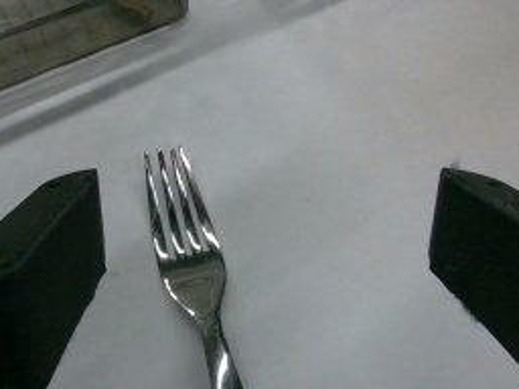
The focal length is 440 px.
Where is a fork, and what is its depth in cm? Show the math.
Location: (189, 262)
Edge pixels: (164, 285), (226, 271)
Size in the image = sqrt((226 - 164)**2 + (285 - 271)**2) = 64 px
Real size ~ 2.3 cm
Depth = focal length * real size / size in the image = 440 * 2.3 / 64 = 15.8 cm
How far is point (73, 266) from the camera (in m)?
0.083
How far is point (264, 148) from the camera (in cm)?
19.4
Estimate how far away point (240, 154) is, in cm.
19.1
